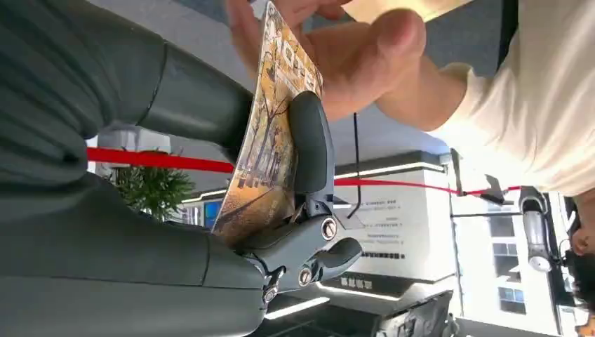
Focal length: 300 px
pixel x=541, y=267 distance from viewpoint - 1.46 meters
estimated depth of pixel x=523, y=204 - 1.54 meters
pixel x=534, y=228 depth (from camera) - 1.49 meters
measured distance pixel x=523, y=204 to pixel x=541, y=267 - 0.31 meters
